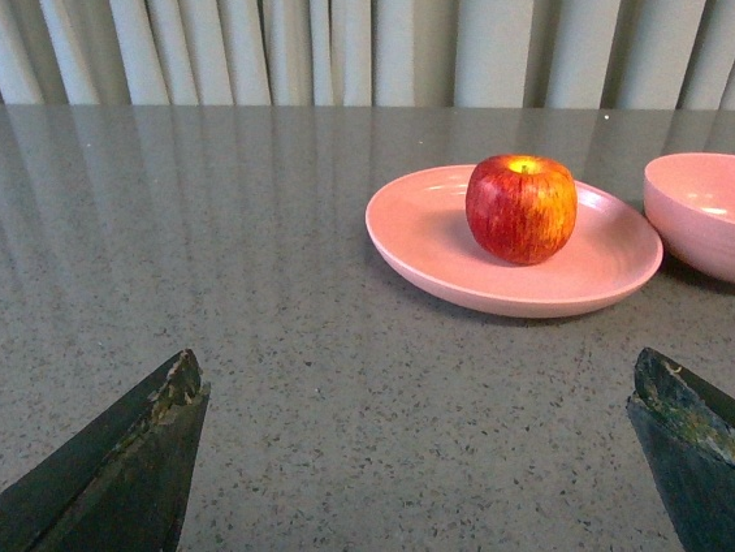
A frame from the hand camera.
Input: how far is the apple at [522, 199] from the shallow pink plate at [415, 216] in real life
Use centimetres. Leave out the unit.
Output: 10.3
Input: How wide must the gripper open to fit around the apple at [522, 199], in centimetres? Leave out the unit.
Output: 6.7
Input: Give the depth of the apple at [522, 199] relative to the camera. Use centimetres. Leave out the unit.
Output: 31.0
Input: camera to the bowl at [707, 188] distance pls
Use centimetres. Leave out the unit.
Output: 39.0
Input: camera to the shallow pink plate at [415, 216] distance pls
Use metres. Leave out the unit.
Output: 0.397
